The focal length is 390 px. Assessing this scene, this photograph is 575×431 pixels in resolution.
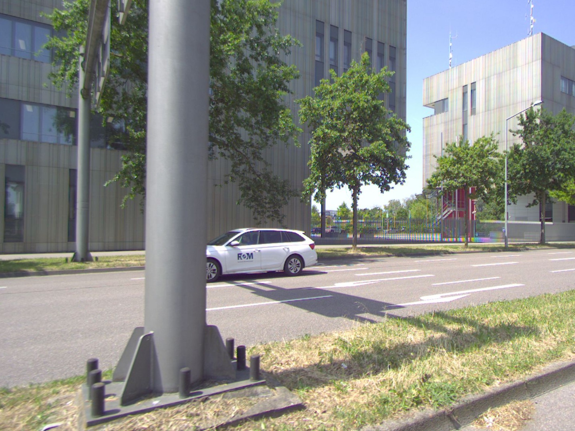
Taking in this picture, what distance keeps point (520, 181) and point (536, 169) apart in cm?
162

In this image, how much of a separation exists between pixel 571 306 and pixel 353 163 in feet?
52.4

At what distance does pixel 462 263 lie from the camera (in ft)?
46.9

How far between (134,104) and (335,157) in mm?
18963

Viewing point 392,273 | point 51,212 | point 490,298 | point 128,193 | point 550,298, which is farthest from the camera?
point 128,193

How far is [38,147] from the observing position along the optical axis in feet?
68.1

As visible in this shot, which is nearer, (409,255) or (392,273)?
(392,273)

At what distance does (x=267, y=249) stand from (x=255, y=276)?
85cm

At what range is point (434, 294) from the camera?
7716mm

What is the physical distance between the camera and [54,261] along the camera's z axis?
1485cm

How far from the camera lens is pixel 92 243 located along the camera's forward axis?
2181 cm

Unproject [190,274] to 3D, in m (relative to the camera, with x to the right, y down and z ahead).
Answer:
(-2.92, 1.72, 12.23)

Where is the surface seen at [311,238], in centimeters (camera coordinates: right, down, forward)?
(81, 72, 1259)

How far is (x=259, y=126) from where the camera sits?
1639cm

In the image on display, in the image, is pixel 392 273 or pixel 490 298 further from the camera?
pixel 392 273

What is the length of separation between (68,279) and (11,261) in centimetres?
496

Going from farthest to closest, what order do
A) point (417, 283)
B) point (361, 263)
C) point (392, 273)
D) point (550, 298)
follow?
1. point (361, 263)
2. point (392, 273)
3. point (417, 283)
4. point (550, 298)

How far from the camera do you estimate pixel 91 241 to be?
2181 centimetres

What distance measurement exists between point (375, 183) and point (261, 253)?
443 inches

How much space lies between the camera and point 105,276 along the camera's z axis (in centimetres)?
1204

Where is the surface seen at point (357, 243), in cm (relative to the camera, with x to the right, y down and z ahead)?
(482, 181, 2661)

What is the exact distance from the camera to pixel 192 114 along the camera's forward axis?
8.85 feet

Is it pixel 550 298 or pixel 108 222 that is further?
pixel 108 222
